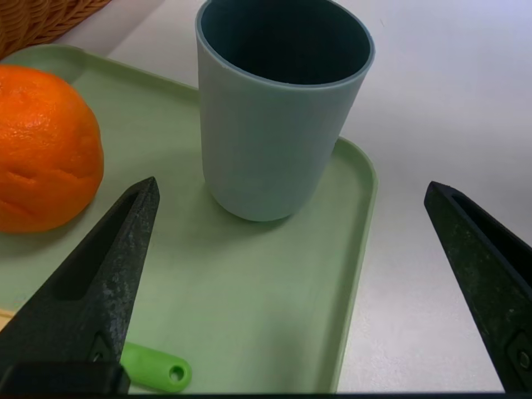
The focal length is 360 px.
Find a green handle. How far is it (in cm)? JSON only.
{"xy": [155, 369], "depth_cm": 15.6}
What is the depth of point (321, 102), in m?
0.133
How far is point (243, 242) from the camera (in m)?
0.205
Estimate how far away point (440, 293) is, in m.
0.204
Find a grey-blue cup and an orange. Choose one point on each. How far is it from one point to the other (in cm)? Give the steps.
Grey-blue cup: pixel (274, 123), depth ≈ 14.0 cm
Orange: pixel (12, 147), depth ≈ 14.2 cm
Offset across the image ≈ 10.5 cm
Depth offset = 14.2 − 14.0 = 0.2 cm
Straight-line distance = √(offset across the image² + depth offset²) = √(10.5² + 0.2²) = 10.5 cm
